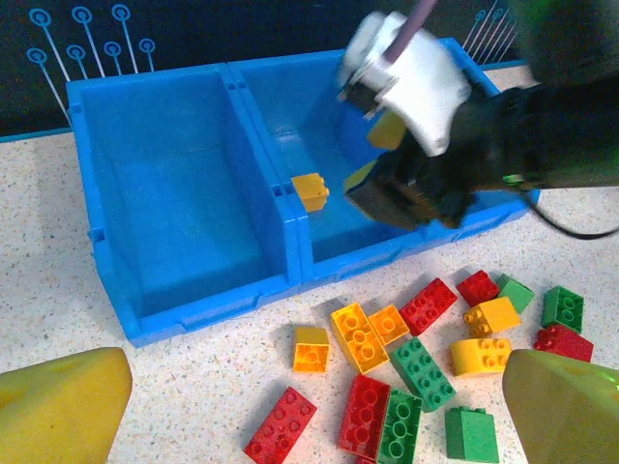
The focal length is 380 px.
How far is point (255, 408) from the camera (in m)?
0.338
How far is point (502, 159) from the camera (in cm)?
20.5
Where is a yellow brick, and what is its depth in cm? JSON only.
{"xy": [388, 323], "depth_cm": 38.2}
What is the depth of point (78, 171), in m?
0.429
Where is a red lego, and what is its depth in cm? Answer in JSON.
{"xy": [282, 427], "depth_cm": 31.7}
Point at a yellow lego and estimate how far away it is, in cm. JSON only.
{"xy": [358, 338], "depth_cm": 37.3}
